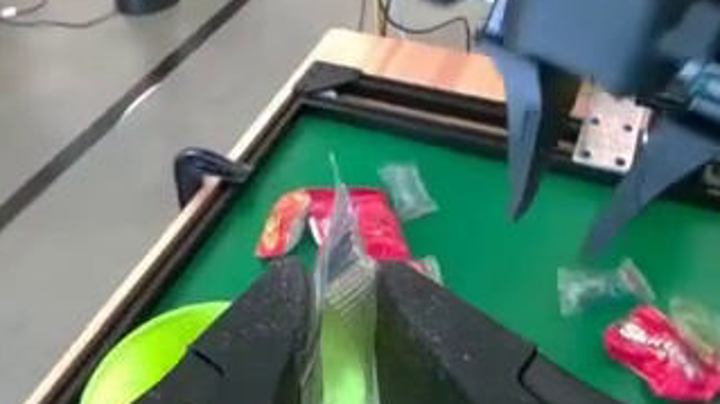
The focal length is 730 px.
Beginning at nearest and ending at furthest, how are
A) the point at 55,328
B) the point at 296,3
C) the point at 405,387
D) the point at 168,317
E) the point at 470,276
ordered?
the point at 405,387 → the point at 168,317 → the point at 470,276 → the point at 55,328 → the point at 296,3

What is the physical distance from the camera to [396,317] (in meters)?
0.091

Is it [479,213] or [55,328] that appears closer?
[479,213]

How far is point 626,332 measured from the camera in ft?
1.890

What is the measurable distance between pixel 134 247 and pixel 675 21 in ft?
5.748

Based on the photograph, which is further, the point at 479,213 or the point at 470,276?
the point at 479,213

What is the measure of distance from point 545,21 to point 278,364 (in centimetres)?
17.2

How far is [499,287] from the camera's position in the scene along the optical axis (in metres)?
0.619

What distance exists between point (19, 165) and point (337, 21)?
1.211 m

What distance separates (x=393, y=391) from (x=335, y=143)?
0.666 metres

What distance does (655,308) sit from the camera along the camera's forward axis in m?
0.598

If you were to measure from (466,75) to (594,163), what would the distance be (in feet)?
0.622

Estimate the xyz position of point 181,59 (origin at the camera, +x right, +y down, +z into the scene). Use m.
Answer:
(-0.619, -0.493, 2.465)

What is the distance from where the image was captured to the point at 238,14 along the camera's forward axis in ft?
8.799

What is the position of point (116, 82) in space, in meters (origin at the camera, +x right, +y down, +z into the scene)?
(-0.819, -0.402, 2.368)

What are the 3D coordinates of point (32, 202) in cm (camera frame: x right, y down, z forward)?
(-91.0, 0.1, 194.8)

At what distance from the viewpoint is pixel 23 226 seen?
1872 millimetres

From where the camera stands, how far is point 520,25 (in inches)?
8.86

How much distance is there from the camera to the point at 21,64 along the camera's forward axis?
8.071 ft

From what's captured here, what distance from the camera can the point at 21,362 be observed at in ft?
5.116

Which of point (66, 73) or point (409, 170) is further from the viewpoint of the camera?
point (66, 73)

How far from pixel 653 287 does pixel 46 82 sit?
223.7 centimetres

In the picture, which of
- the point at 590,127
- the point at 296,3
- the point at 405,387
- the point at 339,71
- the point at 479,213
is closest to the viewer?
the point at 405,387
